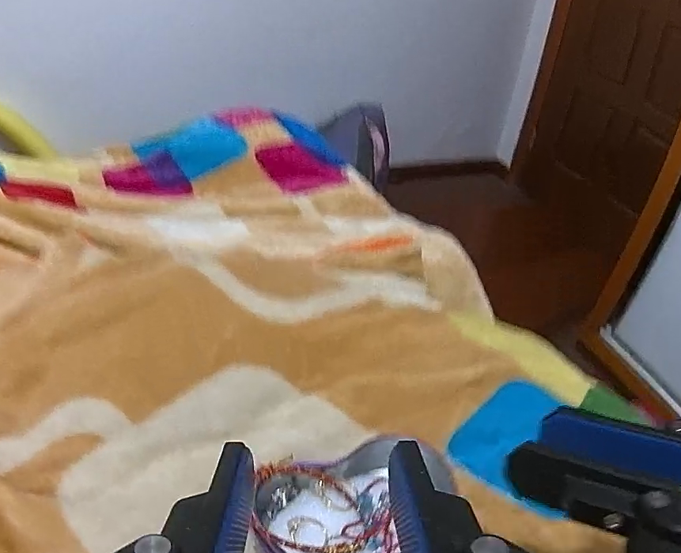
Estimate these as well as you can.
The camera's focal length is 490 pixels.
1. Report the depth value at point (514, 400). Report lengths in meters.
0.314 meters
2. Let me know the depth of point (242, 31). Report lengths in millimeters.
1265 millimeters
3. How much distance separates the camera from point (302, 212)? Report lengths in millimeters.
630 millimeters
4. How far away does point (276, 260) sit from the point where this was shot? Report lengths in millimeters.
410 millimeters
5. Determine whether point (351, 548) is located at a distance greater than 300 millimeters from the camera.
No
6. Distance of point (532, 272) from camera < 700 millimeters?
No
